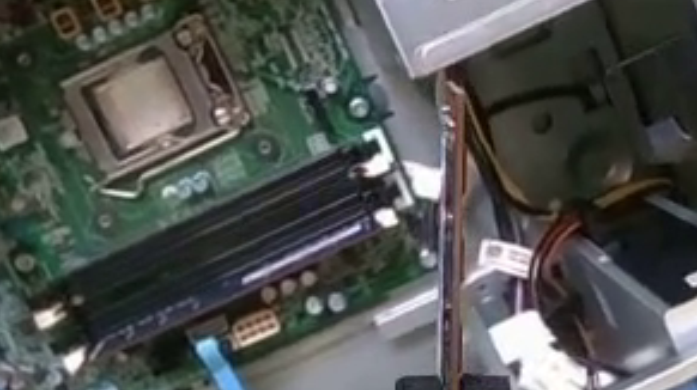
Q: For someone facing the lens head-on, which arm, left or right, could reach the square processor socket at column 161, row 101 without crossing their body?
A: right
Q: Sharing only one half of the picture, right or left, which half would mostly leave out the square processor socket?
A: right
